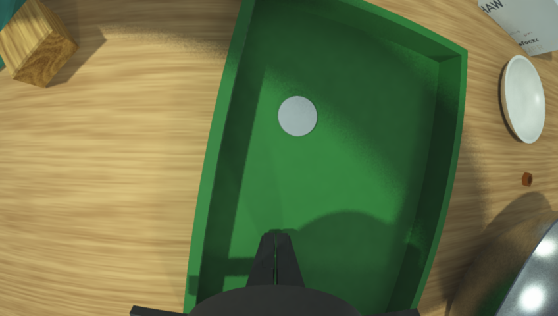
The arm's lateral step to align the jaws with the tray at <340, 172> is 40mm right.
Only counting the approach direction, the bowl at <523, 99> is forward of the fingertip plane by 70mm.
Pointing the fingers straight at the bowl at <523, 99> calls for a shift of 242mm right and 89mm up.
